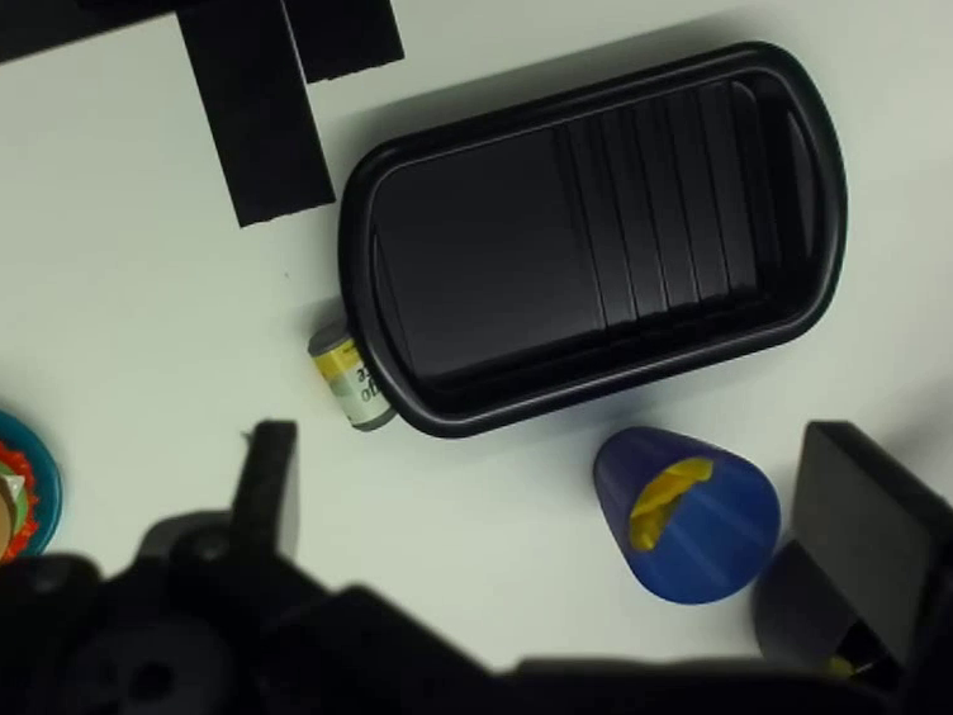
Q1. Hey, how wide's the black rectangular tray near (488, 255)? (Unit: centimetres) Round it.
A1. Roughly 15 centimetres

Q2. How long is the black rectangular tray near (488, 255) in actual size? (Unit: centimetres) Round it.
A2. Roughly 25 centimetres

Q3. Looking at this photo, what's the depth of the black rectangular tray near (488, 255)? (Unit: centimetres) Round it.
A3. Roughly 48 centimetres

